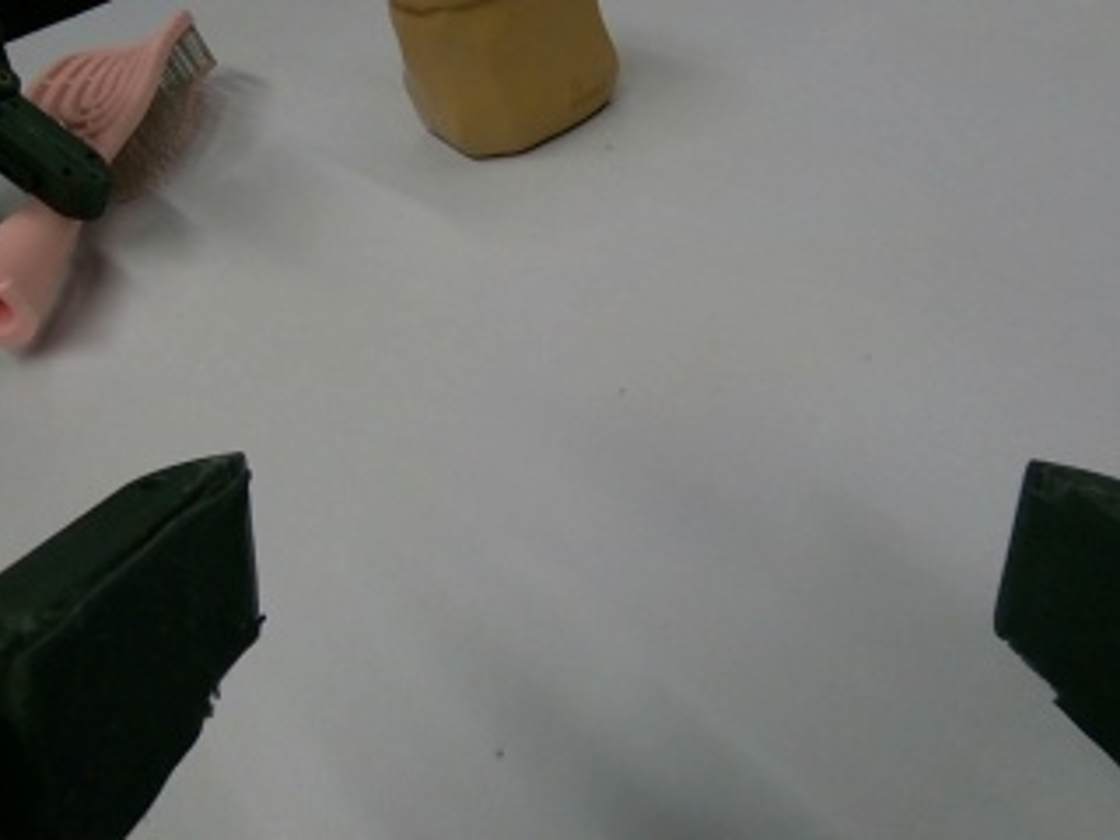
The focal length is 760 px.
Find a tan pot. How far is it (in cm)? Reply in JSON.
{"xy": [509, 61], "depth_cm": 27.0}
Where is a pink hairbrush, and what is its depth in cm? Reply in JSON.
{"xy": [120, 92], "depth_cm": 32.3}
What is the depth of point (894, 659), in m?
0.146
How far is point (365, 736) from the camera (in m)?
0.156
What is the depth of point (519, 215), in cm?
26.9
